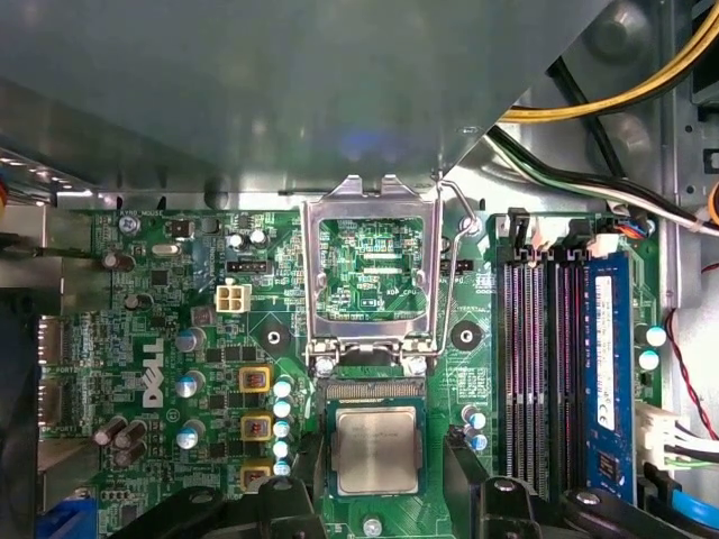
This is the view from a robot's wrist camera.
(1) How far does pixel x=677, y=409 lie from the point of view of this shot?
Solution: Depth: 19 cm.
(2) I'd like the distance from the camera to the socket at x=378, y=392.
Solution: Its depth is about 17 cm.
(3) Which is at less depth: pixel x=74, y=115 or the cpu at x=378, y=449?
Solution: Pixel x=74, y=115, I think.
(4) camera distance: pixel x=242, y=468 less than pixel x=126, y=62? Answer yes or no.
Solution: No
